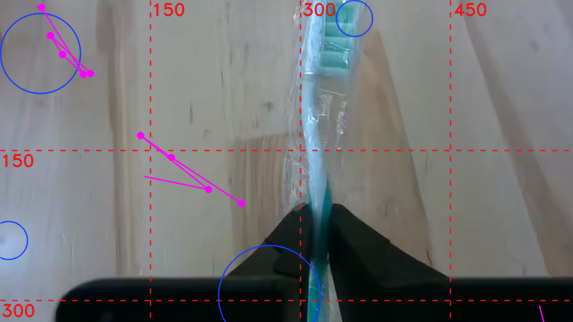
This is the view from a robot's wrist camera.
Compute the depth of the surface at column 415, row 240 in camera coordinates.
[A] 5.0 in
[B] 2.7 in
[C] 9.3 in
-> [A]
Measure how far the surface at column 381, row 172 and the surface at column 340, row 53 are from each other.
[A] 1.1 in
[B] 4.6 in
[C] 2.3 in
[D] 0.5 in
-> [C]
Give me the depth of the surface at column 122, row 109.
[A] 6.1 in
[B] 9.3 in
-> [A]
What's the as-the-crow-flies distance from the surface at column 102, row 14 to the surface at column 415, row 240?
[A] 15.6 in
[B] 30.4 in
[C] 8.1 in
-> [C]
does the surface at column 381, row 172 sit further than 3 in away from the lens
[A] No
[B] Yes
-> [B]
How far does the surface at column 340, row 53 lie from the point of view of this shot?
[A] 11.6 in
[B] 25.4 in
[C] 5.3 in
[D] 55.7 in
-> [C]
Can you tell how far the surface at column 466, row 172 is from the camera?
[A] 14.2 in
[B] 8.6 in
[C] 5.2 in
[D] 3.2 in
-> [C]
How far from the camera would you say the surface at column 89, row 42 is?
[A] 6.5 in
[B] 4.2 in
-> [A]
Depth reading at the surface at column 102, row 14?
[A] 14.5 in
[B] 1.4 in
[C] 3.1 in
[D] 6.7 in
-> [D]
